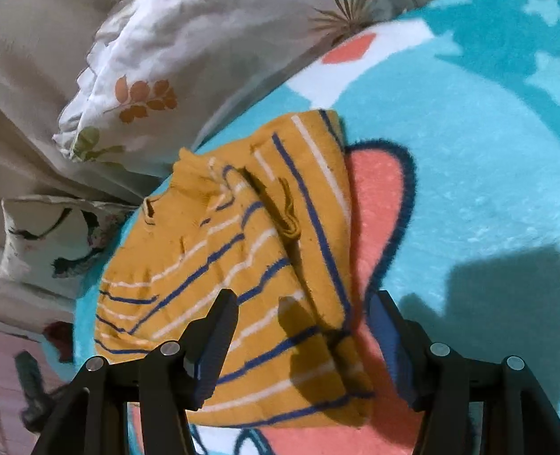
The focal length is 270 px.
[request] Which has the lower depth value, point column 521, row 196 or point column 355, row 327?
[reply] Point column 521, row 196 sits closer.
[request] If I'm looking through this camera, how far away is point column 219, row 403 (cm)? No need to be exact.
[reply] The camera is 17 cm from point column 219, row 403.
[request] Quick one: point column 326, row 173 or point column 104, row 119, which is farther out from the camera?
[reply] It would be point column 104, row 119.
[request] camera to point column 128, row 201 distance pls
In cm, please. No need to be exact.
[reply] Approximately 52 cm.
